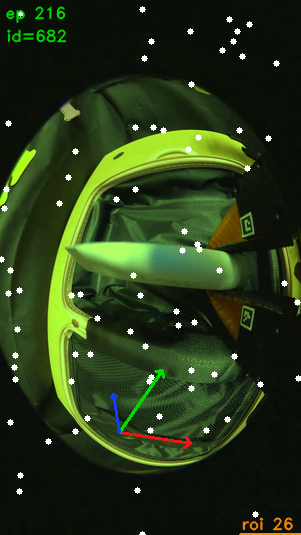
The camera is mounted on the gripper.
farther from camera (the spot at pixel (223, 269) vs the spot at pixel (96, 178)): spot at pixel (96, 178)
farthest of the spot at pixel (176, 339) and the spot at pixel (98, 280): spot at pixel (98, 280)
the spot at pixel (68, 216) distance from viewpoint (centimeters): 34.5
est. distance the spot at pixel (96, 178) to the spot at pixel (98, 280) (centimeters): 41.2
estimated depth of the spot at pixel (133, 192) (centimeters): 20.2
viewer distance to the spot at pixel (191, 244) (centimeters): 16.7
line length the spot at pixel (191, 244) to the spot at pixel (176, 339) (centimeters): 12.0
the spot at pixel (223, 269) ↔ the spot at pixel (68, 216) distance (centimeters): 49.6
